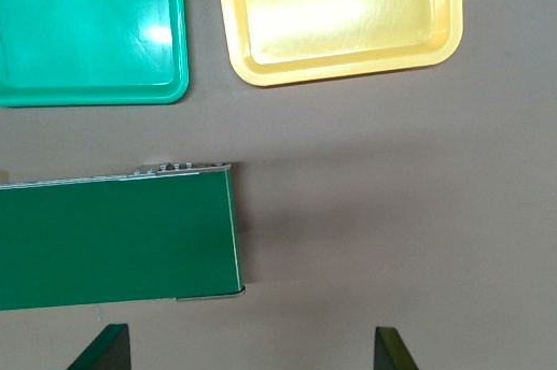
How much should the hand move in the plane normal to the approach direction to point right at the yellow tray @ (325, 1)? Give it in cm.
right 6.3 centimeters; up 23.5 centimeters

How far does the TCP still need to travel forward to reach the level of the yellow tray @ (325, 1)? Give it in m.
0.347 meters

